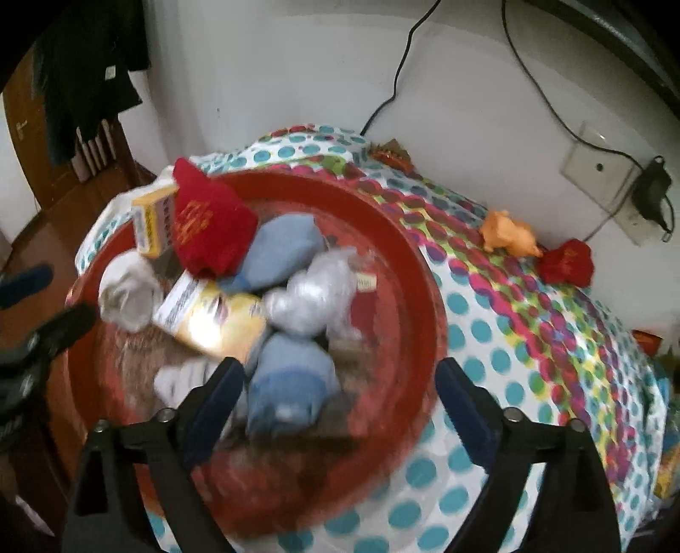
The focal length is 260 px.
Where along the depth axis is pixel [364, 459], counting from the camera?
14.6 cm
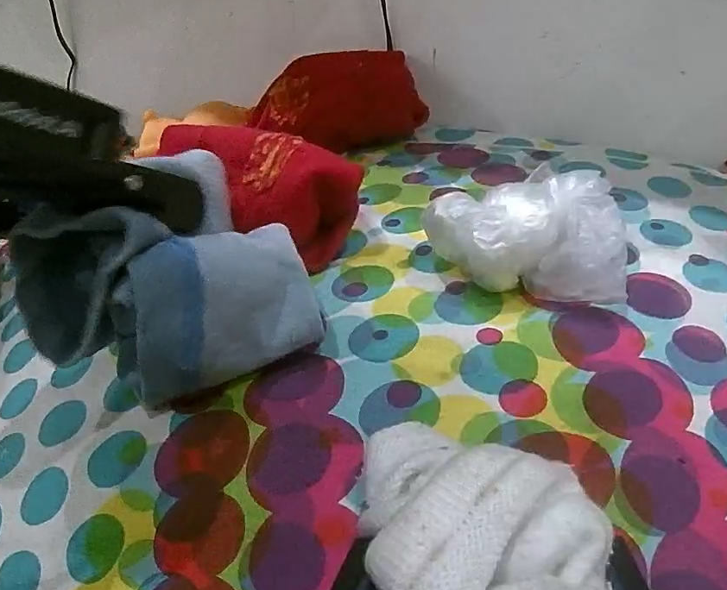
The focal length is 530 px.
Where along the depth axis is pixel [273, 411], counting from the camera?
17.0 cm
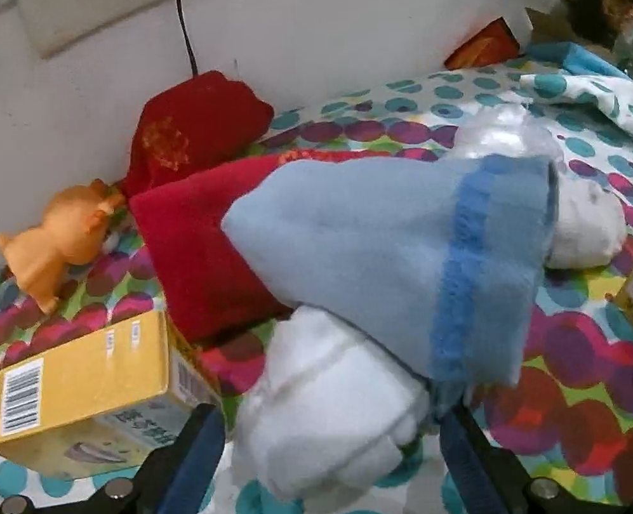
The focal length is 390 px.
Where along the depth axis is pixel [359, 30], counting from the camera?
26.6 cm
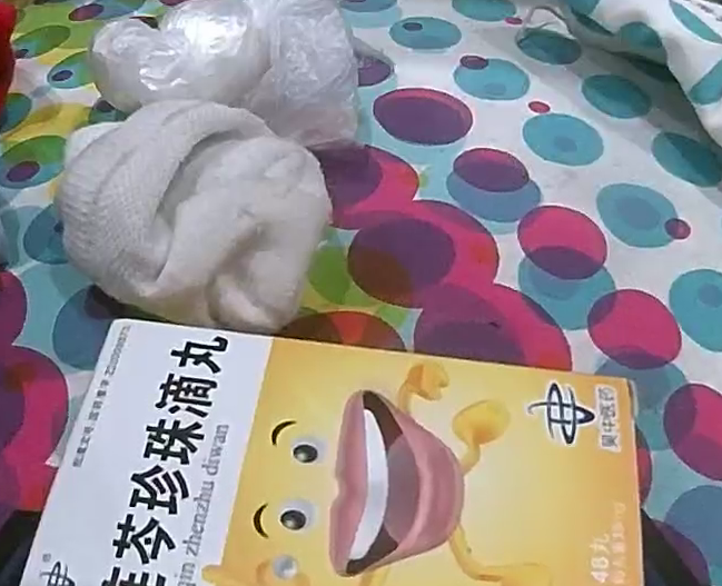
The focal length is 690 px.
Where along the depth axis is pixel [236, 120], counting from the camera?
14.3 cm
